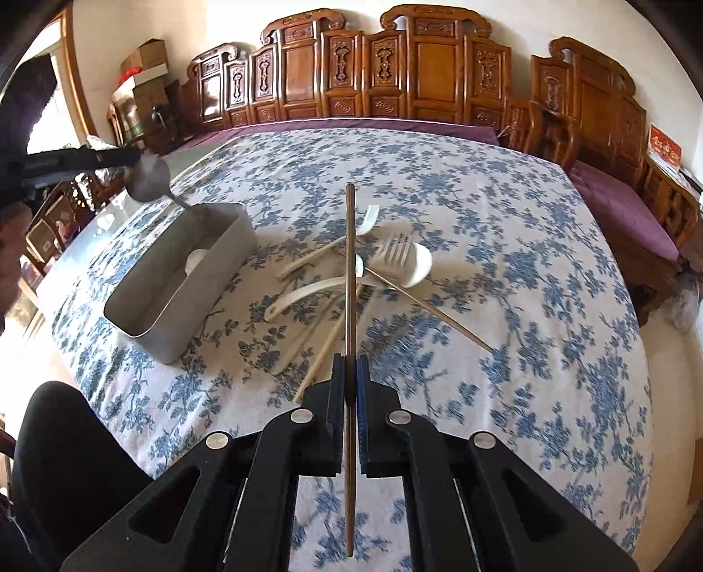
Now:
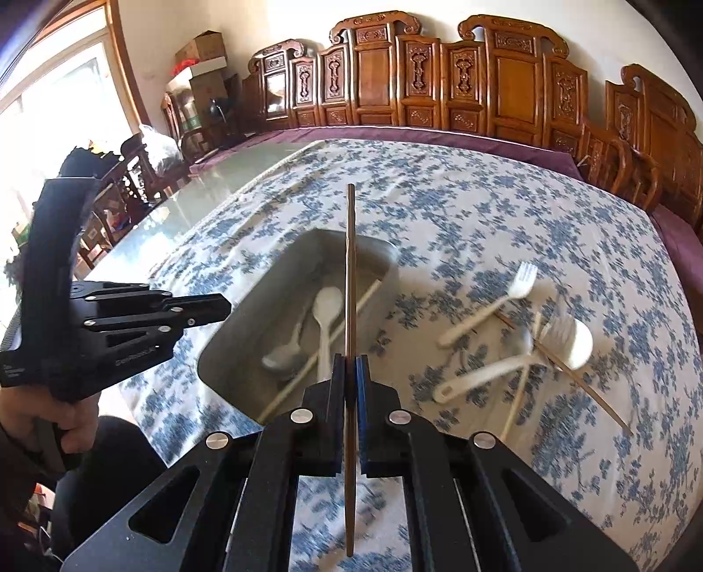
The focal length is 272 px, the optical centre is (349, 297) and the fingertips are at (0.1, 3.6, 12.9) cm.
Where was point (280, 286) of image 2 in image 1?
[169, 252]
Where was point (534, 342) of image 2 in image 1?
[365, 266]
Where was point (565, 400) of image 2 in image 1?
[404, 319]
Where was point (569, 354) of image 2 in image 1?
[411, 277]
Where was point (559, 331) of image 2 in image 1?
[396, 256]
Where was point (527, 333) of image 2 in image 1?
[358, 260]
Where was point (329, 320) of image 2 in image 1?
[191, 271]
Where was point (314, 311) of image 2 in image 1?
[186, 267]
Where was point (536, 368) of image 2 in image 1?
[369, 290]
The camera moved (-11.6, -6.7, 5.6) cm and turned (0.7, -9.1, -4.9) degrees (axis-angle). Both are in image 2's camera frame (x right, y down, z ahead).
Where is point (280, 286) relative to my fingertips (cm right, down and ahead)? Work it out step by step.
Same point in image 1: (169, 252)
Lens distortion: too large to triangulate
Depth by eye ~ 29.6 cm
Right of the camera ~ -7.8 cm
Down from the camera ~ -1.2 cm
From the fingertips = (right, down, depth) - fingertips = (-7.8, -1.2, 29.6) - (0.1, 3.6, 12.9) = (-7.9, -4.8, 16.7) cm
If I closed now, would that point be between the fingertips? no
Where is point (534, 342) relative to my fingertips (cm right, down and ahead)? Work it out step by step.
Same point in image 1: (365, 266)
Lens distortion: too large to triangulate
Depth by eye ~ 21.5 cm
Right of the camera ~ 17.9 cm
Down from the camera ~ 4.4 cm
From the fingertips = (right, down, depth) - fingertips = (17.9, 4.4, 21.5) - (0.1, 3.6, 12.9) = (17.8, 0.8, 8.6) cm
If I closed now, would that point be between the fingertips? no
